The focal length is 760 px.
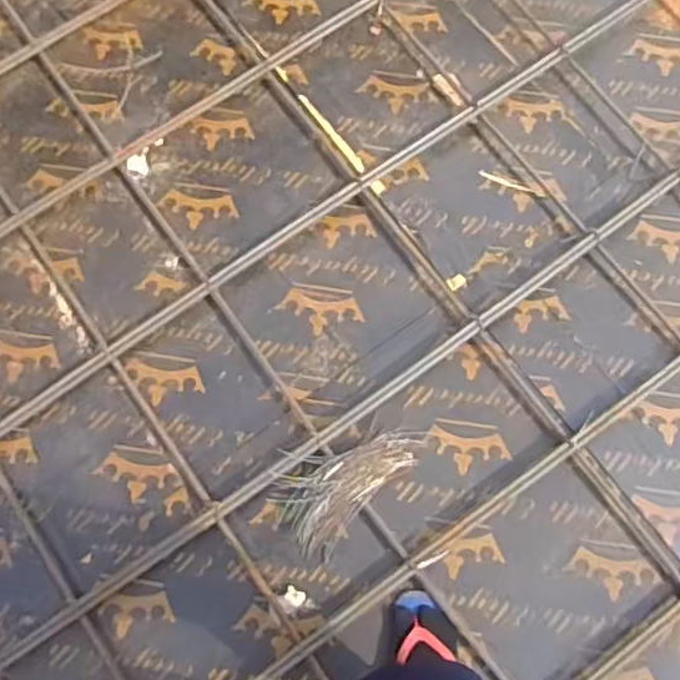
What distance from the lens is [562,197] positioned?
4.863ft

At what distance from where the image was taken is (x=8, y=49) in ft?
5.21

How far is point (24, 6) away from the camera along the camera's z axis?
1624mm

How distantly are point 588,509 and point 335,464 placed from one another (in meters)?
0.45

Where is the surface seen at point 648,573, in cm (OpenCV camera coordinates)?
(52.6, 39.8, 130.3)

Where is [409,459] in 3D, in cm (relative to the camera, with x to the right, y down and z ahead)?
(12.4, 21.1, 135.1)

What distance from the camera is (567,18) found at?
1.57 metres

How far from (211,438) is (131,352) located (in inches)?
8.73

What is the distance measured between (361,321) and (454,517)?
0.39 metres

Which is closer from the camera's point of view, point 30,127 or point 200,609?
point 200,609

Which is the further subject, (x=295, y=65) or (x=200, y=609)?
(x=295, y=65)

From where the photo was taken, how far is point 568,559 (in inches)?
52.01

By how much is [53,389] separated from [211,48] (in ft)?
2.50

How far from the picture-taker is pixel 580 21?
156.9 cm

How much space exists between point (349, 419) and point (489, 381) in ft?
0.87

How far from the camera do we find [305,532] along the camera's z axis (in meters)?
1.32

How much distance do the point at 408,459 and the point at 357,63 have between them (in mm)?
815

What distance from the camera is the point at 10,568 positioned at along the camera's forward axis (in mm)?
1361

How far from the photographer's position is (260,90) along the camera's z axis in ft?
5.05

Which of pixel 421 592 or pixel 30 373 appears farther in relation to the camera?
pixel 30 373

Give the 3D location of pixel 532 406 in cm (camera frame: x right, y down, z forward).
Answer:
(34.6, 11.9, 137.2)
